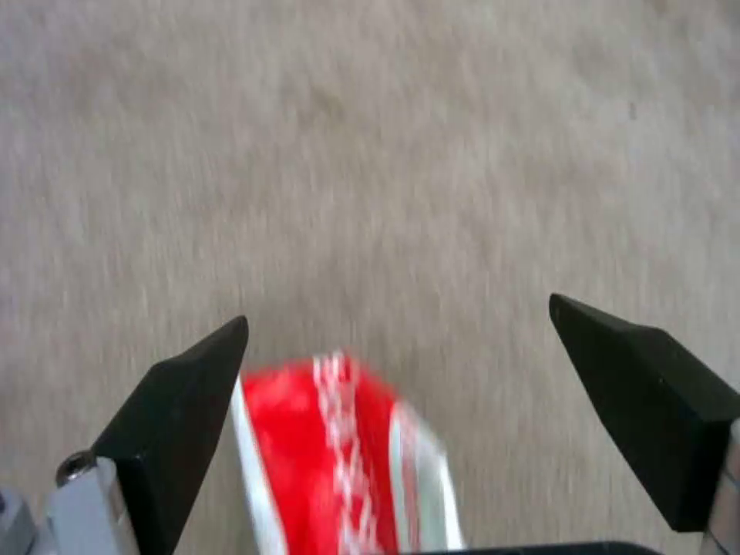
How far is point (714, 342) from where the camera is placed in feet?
0.905

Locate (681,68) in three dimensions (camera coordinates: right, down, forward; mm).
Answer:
(360, -177, 434)

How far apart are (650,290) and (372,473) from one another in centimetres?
24.6

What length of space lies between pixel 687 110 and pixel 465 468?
16.04 inches

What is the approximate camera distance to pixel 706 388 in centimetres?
7.7

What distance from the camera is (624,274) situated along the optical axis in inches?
11.01

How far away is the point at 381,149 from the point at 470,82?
112 mm

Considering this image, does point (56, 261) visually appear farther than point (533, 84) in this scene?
No

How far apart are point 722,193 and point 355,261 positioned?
1.208 feet

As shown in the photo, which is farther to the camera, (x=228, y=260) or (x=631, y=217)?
(x=631, y=217)

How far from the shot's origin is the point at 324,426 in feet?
0.543

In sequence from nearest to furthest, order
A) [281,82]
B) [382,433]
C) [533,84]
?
1. [382,433]
2. [281,82]
3. [533,84]

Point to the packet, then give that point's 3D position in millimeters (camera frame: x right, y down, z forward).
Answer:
[331,454], at (-16, 58, 161)

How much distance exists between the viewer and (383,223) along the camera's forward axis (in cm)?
24.1

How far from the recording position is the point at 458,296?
23.5 cm

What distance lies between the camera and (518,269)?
256 millimetres

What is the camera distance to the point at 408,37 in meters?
0.325

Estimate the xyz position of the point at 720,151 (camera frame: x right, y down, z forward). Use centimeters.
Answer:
(35.8, -9.3, 38.4)
